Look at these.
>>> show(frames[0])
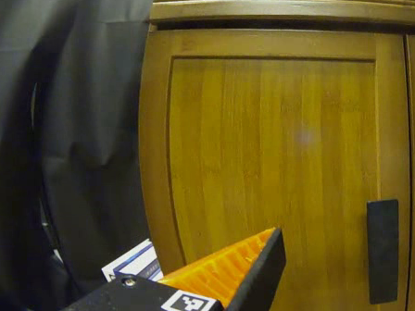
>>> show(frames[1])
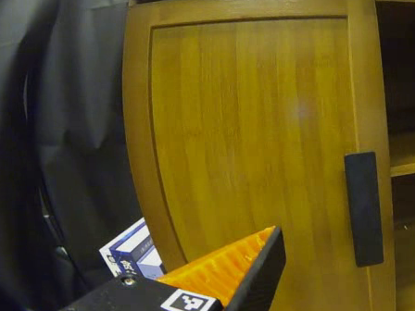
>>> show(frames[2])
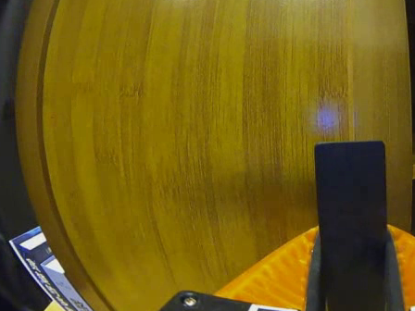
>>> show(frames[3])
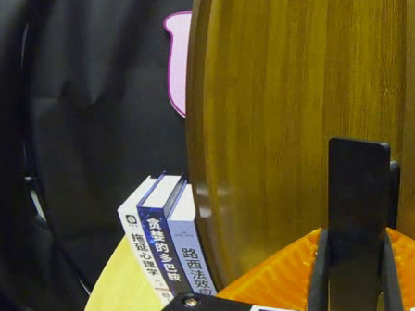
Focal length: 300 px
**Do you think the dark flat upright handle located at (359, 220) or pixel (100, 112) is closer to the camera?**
the dark flat upright handle located at (359, 220)

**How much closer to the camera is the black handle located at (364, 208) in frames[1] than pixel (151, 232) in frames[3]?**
5.9 in

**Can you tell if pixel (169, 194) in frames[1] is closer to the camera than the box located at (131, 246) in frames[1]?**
yes

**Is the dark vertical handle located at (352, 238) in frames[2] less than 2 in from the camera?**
no

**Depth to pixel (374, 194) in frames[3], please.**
approx. 4.2 in

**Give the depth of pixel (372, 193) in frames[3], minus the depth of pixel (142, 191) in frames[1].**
-7.9 in

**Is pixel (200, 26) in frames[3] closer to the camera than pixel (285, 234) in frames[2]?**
no

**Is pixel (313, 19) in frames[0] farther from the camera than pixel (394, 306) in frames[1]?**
no

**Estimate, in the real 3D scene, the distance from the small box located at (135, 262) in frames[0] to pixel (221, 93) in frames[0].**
approx. 10.8 in

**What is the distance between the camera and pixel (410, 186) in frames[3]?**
approx. 4.8 in

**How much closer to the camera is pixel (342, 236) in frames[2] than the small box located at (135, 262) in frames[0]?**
10.1 in

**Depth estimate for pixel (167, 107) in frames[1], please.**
approx. 11.4 in

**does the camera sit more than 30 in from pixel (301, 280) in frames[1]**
no

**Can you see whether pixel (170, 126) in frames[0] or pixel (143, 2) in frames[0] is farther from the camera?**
pixel (143, 2) in frames[0]

